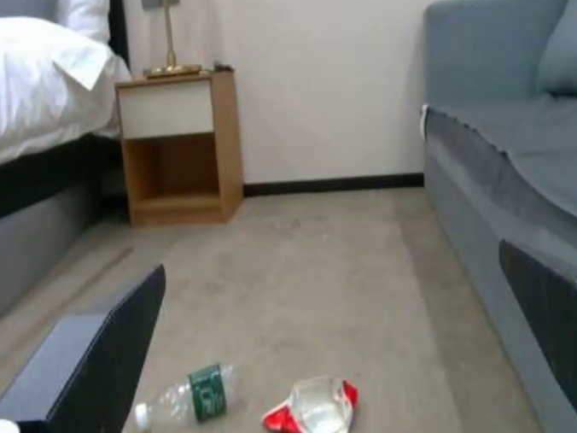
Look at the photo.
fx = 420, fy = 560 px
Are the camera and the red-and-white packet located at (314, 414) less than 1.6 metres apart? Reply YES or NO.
YES.
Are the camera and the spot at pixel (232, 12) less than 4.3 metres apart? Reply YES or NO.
YES.
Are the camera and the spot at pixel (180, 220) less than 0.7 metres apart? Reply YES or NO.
NO.
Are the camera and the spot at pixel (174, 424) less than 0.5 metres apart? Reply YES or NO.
NO.
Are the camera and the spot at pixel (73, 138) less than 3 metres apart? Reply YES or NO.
YES.
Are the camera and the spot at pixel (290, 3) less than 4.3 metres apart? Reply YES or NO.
YES.
